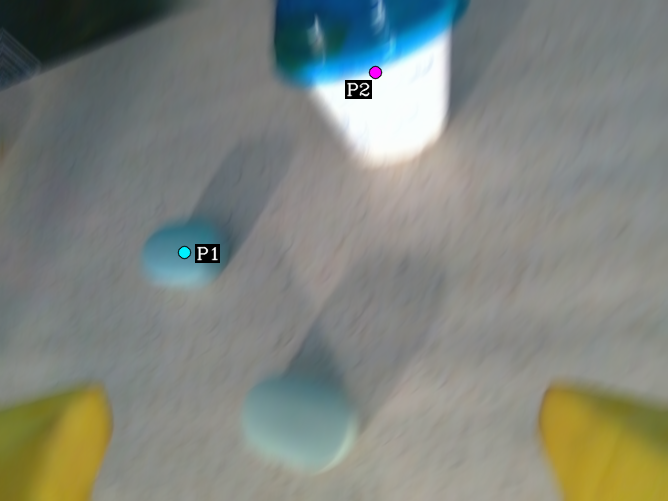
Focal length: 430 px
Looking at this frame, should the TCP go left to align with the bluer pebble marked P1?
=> Yes.
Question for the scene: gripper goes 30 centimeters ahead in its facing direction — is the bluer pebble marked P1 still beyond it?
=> No.
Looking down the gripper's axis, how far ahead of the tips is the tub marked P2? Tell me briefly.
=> Looks like 15.7 centimeters.
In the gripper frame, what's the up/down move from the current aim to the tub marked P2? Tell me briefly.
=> Approximately 5.6 centimeters up.
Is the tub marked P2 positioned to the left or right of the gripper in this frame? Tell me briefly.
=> Hmm, right.
